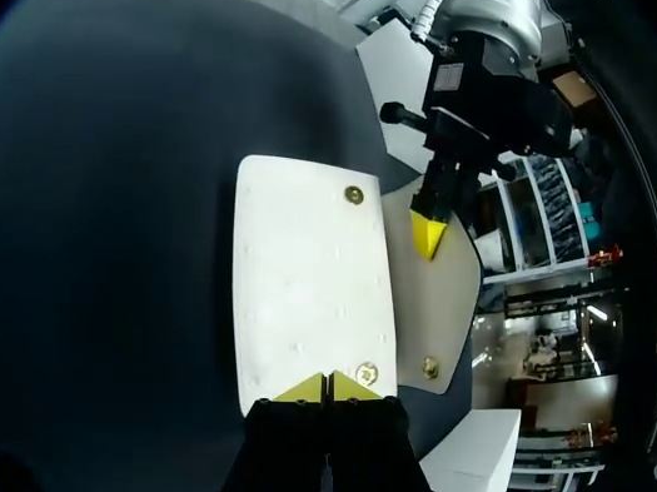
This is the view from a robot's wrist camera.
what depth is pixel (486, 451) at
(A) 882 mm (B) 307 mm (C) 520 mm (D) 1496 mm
(B) 307 mm
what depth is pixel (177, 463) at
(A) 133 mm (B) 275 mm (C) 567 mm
(A) 133 mm
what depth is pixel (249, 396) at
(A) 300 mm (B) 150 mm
(B) 150 mm
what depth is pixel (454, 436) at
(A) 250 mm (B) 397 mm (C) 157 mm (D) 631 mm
(B) 397 mm
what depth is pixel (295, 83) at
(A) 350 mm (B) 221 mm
(A) 350 mm
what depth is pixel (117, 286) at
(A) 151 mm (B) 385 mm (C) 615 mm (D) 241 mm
(A) 151 mm
